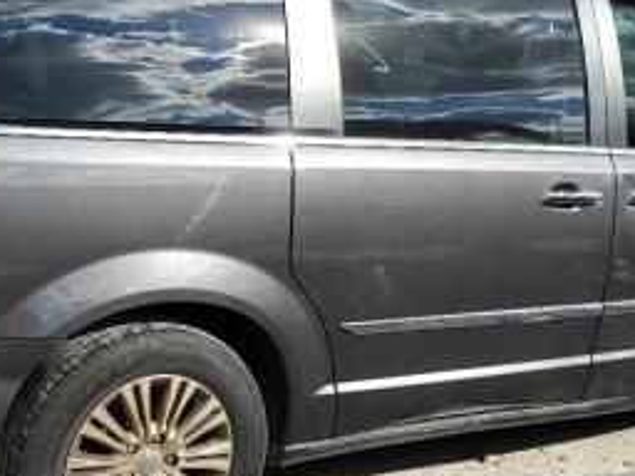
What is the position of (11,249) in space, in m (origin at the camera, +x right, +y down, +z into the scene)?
(-0.80, 0.03, 3.35)

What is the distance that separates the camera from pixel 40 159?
3.39 metres

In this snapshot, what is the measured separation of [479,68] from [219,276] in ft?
4.11

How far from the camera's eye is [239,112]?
379 cm

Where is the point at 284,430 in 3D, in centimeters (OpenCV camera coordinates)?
(-11, 60, 404)

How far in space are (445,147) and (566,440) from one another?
1.71 meters

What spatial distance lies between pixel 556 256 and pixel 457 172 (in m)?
0.52

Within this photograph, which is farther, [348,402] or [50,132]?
[348,402]

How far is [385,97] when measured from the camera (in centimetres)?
407

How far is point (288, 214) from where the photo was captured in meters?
3.81

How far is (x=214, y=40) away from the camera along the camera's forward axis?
3775 millimetres

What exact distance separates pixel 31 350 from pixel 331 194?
3.35ft

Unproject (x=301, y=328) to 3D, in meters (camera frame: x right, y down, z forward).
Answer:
(-0.05, 0.27, 3.90)

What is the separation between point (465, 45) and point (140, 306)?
1.47 meters

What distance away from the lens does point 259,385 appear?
3996mm

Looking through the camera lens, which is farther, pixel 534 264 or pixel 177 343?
pixel 534 264

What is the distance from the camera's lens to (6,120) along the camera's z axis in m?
3.40

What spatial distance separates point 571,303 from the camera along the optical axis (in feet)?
14.8

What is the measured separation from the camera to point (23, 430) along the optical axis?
345 cm

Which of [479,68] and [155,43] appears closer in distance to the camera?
[155,43]

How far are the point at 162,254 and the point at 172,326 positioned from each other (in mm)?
222
